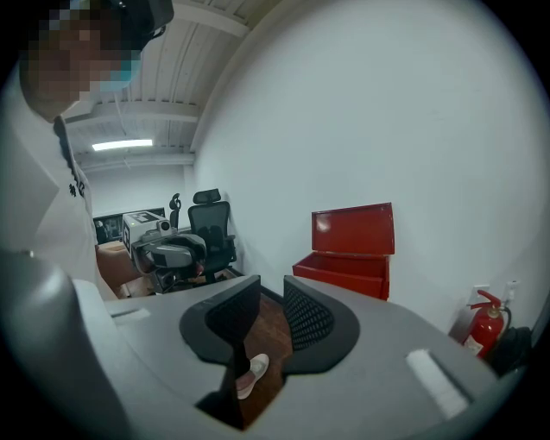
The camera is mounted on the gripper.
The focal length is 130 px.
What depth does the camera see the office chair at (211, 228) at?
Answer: 150.7 cm
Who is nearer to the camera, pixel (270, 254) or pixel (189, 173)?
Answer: pixel (270, 254)
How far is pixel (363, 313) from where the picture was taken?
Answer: 5.3 cm
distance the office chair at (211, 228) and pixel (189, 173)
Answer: 370.3 cm
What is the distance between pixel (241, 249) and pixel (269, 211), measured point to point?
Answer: 66.6 cm
